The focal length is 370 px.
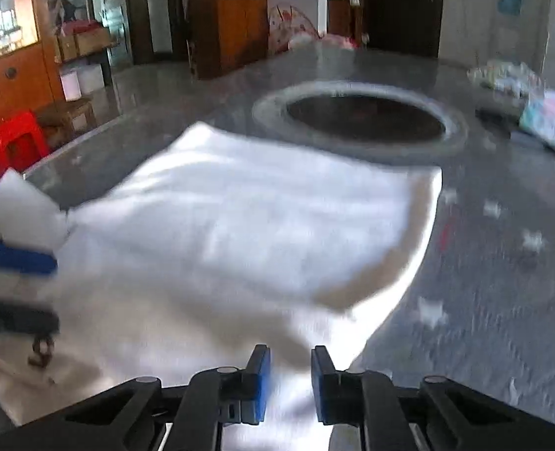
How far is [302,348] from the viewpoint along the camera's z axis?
7.06 inches

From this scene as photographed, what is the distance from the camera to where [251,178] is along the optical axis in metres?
0.337

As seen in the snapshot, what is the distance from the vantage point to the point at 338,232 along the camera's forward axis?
0.269 metres

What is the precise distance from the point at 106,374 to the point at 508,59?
14.763ft

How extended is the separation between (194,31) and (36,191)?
11.188 ft

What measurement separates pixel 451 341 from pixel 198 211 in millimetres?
213

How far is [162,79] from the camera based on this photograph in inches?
141.13

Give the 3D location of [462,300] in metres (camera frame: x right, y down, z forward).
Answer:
(0.122, 0.047, 0.216)

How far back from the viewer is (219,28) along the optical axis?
305.1cm

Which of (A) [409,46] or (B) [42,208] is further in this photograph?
(A) [409,46]

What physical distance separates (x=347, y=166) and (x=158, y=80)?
3.818 meters

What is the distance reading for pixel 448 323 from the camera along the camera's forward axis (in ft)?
0.664

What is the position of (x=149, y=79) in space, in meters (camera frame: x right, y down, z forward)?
(-1.394, -1.621, 3.641)

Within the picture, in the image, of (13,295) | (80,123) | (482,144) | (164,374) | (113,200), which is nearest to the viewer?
(164,374)

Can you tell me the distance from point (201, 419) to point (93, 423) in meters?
0.025

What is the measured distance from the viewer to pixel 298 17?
336.4 cm

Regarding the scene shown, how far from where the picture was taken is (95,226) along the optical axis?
0.271 meters

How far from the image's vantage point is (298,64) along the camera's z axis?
30.78 inches

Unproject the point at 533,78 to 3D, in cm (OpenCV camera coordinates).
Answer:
(66.7, -41.3, 74.1)

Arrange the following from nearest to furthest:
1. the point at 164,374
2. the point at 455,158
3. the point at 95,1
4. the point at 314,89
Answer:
the point at 164,374 → the point at 455,158 → the point at 314,89 → the point at 95,1

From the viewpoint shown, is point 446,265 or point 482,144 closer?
point 446,265

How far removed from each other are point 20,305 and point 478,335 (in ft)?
0.873

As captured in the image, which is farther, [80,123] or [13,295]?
[80,123]
